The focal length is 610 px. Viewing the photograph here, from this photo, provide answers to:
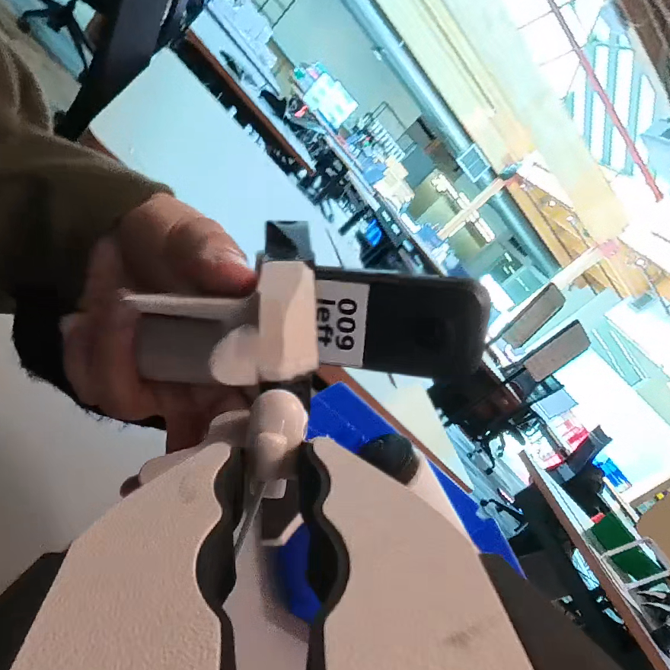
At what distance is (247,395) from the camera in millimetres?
232

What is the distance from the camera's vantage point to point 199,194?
92.9 cm

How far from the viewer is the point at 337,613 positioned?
0.077 m

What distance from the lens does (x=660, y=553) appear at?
194.0cm

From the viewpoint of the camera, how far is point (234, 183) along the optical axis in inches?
47.00

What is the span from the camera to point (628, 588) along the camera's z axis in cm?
190.1

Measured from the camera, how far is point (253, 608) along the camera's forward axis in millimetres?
389

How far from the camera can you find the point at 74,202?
255 millimetres
